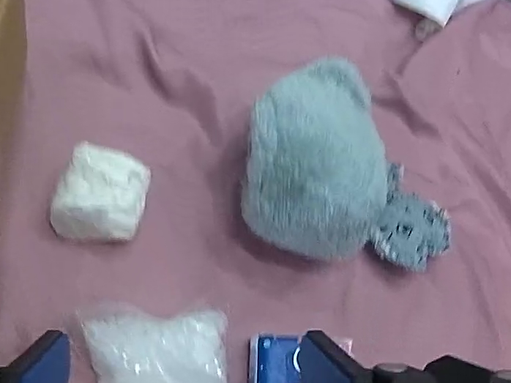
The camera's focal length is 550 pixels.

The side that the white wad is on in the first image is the left.
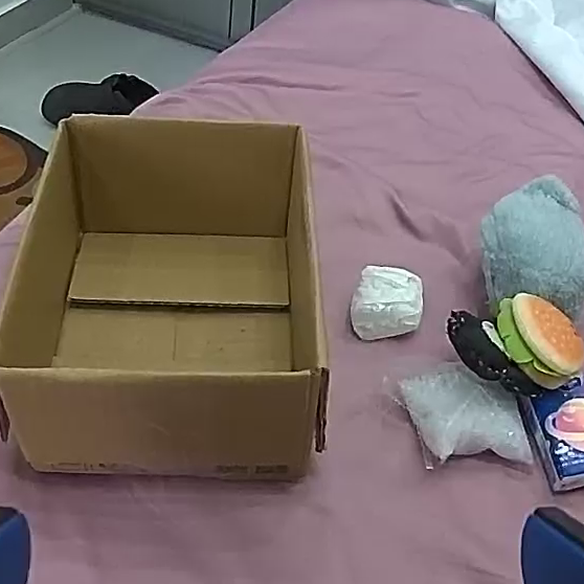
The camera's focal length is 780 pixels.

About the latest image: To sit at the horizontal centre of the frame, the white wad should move left.
